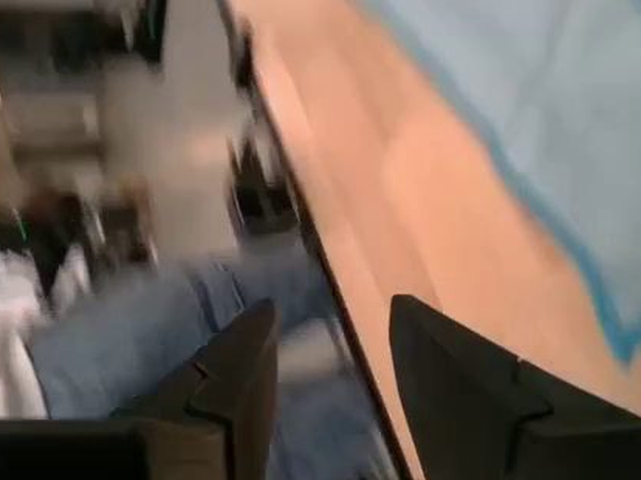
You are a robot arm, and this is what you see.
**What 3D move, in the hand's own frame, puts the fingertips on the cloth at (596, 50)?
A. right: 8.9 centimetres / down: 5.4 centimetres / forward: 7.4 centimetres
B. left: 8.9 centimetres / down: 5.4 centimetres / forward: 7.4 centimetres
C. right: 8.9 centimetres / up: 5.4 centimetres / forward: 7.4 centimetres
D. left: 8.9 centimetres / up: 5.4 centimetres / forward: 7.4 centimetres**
C

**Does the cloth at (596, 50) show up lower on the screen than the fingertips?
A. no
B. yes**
A

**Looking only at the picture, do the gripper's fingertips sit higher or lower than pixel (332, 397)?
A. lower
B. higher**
B

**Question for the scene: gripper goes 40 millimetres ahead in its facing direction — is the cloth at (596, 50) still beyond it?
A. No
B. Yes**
B

